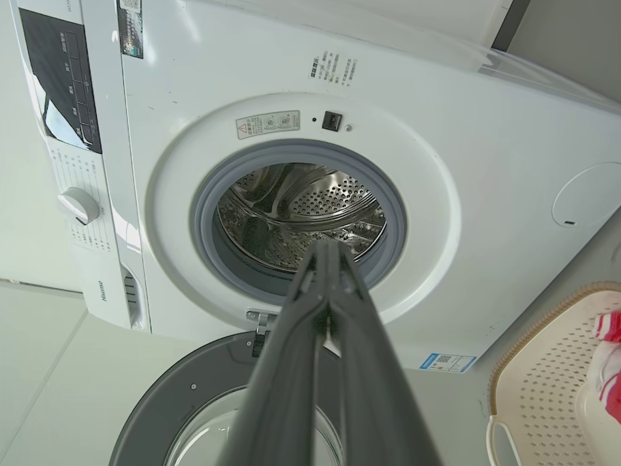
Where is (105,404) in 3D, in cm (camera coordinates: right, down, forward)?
(-69.0, 57.9, 113.7)

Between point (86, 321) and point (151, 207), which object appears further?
point (86, 321)

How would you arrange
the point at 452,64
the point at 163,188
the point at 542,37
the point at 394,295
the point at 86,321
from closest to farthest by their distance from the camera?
the point at 452,64 → the point at 163,188 → the point at 394,295 → the point at 542,37 → the point at 86,321

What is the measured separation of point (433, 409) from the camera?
94.9cm

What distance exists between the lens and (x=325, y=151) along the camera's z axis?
1.478ft

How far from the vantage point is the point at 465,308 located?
62.9 cm

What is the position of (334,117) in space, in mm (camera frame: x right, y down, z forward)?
(29, -146, 421)

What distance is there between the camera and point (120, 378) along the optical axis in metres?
1.211

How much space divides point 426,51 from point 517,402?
53.6 centimetres

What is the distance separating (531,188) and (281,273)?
46.5 centimetres

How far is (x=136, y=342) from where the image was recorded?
1.313m

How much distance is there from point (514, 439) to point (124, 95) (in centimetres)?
71.0

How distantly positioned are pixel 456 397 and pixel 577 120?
733mm

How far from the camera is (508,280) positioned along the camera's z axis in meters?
0.582

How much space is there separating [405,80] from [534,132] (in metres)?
0.185

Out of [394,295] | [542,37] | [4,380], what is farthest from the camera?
[4,380]

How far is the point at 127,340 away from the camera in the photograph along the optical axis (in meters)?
1.313

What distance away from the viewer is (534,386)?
0.517 meters

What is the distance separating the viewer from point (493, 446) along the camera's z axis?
1.560 feet

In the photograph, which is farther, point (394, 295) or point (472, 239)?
point (394, 295)

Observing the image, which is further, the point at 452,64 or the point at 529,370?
the point at 529,370

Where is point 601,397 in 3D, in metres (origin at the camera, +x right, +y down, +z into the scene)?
(0.375, 0.213, 0.406)

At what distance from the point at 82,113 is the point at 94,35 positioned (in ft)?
0.335
